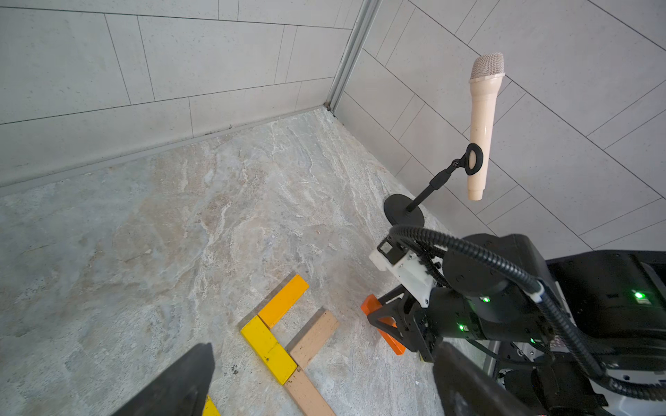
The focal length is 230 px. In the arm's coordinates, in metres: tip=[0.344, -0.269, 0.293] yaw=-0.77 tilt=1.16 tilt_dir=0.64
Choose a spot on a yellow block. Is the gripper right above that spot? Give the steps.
Yellow block: pixel (269, 350)
Going straight down, the gripper lands at: (248, 393)
Error right in the picture ≈ 0.018 m
Error up in the picture ≈ 0.046 m
Picture right, in the arm's axes = (cos(yaw), sin(yaw)) = (cos(-0.77), sin(-0.77)) = (0.718, -0.696)
Picture up, in the arm's axes = (-sin(yaw), cos(yaw)) = (0.696, 0.718)
Move = error right · picture right + error up · picture up = 0.018 · (0.718, -0.696) + 0.046 · (0.696, 0.718) = (0.045, 0.020) m
Target = tip + move = (0.344, -0.269) + (0.045, 0.020) = (0.389, -0.249) m
Distance to move = √(0.045² + 0.020²) = 0.049 m
Lined up (within 0.02 m)? 0.049 ≥ 0.02, so no
